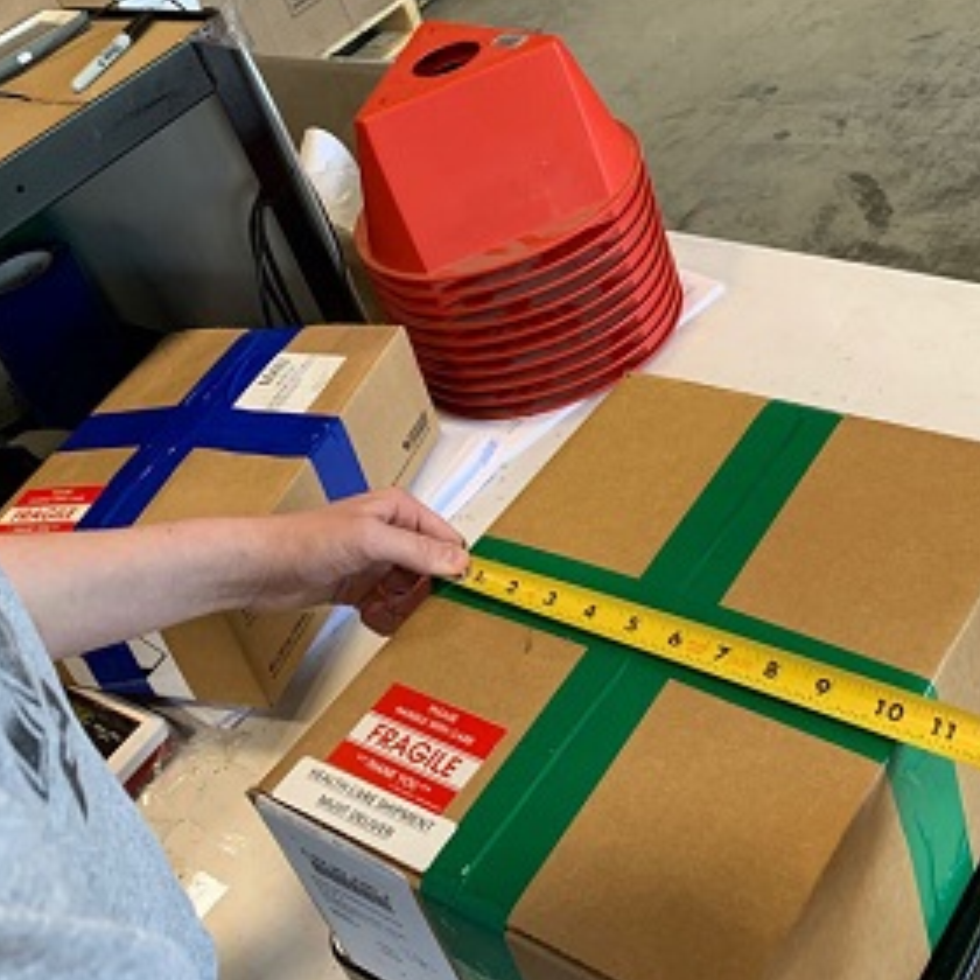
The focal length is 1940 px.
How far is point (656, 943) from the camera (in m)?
0.804
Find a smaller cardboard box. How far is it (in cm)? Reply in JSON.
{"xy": [225, 470], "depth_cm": 118.5}
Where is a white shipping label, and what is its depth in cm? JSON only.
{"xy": [372, 918], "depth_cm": 92.7}
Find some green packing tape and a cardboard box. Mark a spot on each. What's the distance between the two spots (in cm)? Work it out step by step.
Green packing tape: at (624, 705), depth ≈ 90.3 cm
Cardboard box: at (691, 785), depth ≈ 85.8 cm
Offset in the image plane ≈ 3.8 cm
Depth offset = 90.3 - 85.8 = 4.5 cm
Total distance = sqrt(offset in the image plane^2 + depth offset^2) = sqrt(3.8^2 + 4.5^2) = 5.9 cm
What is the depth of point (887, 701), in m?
0.858
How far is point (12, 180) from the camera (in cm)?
121.8
